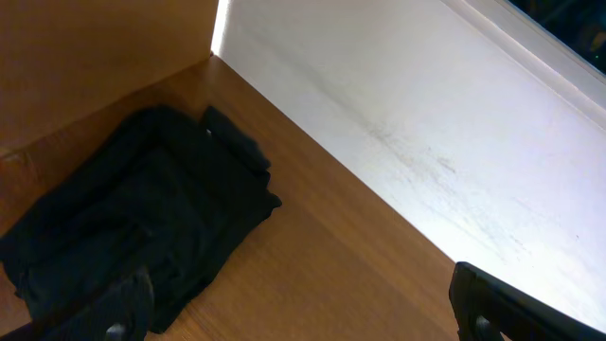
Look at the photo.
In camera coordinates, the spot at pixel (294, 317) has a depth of 48.6 cm.
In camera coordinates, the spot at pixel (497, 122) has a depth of 45.3 cm.
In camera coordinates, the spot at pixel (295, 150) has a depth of 65.8 cm.
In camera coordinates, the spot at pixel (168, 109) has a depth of 50.5 cm.
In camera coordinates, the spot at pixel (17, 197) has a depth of 43.3 cm.
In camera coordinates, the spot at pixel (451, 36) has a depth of 42.5 cm.
